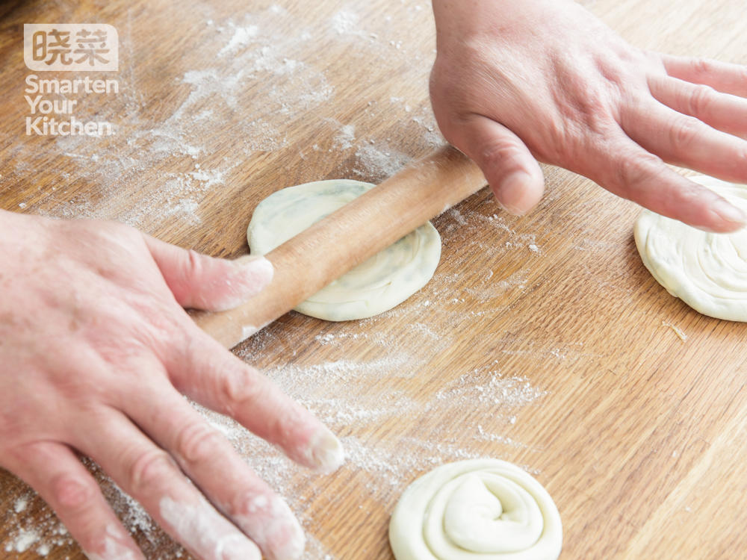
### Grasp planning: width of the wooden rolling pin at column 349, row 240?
Around 0.027 metres.

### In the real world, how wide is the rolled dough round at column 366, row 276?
Around 0.092 metres.

